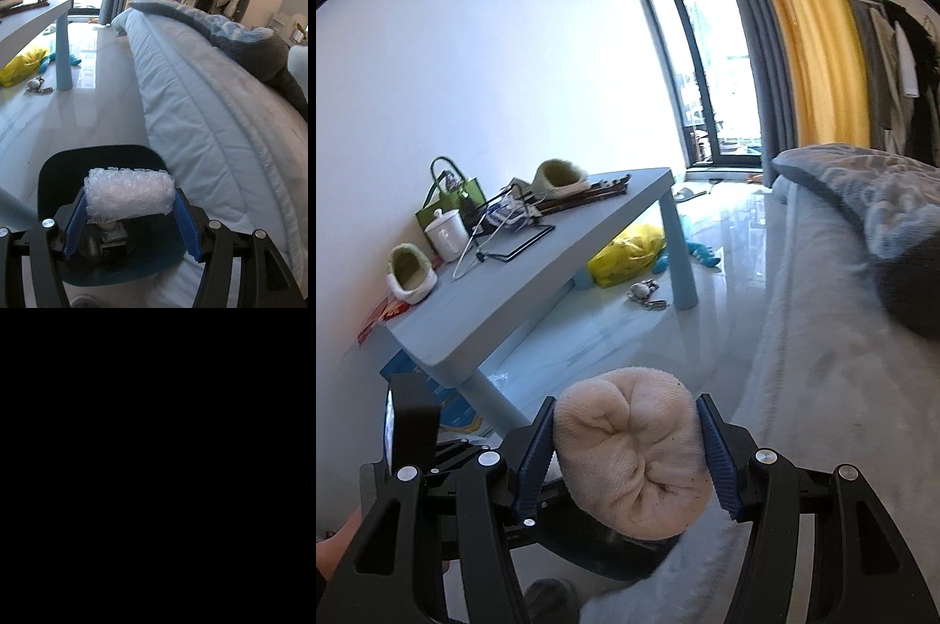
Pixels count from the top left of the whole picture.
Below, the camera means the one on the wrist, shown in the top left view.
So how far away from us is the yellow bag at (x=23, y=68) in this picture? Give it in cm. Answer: 60.6 centimetres
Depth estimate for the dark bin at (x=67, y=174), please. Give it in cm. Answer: 27.4 centimetres
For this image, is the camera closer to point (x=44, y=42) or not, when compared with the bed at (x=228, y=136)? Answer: No
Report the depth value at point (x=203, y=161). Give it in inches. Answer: 9.4 inches
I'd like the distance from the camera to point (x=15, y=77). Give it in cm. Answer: 60.4 centimetres
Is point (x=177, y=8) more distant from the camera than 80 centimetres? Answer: No
